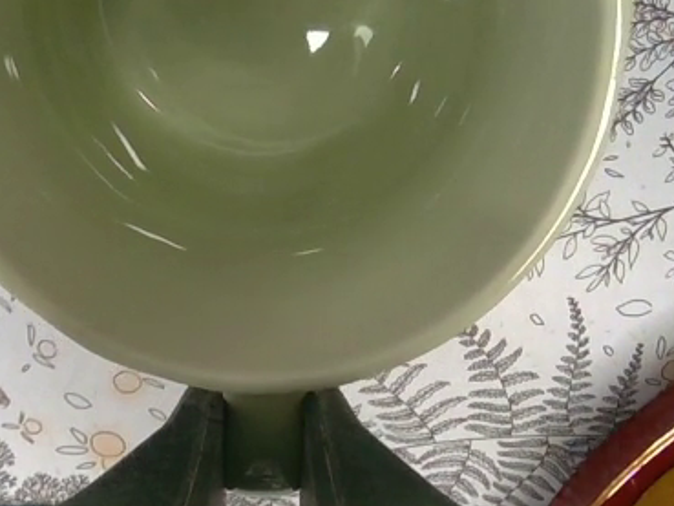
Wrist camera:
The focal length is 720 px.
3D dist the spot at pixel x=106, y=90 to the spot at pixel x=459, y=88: 6.8 cm
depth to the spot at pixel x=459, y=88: 13.5 cm
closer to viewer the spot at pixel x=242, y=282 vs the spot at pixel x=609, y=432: The spot at pixel x=242, y=282
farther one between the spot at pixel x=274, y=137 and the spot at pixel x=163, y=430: The spot at pixel x=274, y=137
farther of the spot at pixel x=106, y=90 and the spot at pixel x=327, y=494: The spot at pixel x=106, y=90
